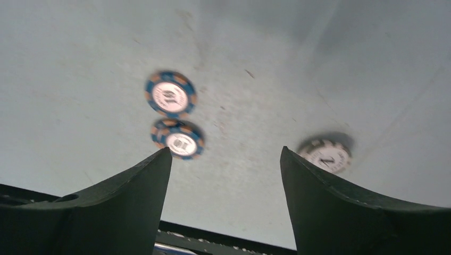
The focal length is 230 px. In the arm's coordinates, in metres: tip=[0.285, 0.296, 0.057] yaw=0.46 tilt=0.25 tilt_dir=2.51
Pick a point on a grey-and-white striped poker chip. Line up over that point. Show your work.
Grey-and-white striped poker chip: at (326, 153)
Going straight down, the gripper lands at: (232, 113)
Error right in the picture ~ 0.081 m
Error up in the picture ~ -0.031 m
Picture right, in the arm's axes = (cos(yaw), sin(yaw)) = (cos(0.46), sin(0.46)) = (0.896, 0.444)
Picture up, in the arm's axes = (-sin(yaw), cos(yaw)) = (-0.444, 0.896)
Move = error right * picture right + error up * picture up = 0.081 * (0.896, 0.444) + (-0.031) * (-0.444, 0.896) = (0.086, 0.008) m
New position = tip + move = (0.285, 0.296) + (0.086, 0.008) = (0.371, 0.304) m
Distance to move = sqrt(0.086**2 + 0.008**2) = 0.086 m
Lined up before moving (within 0.02 m)? 0.086 >= 0.02, so no
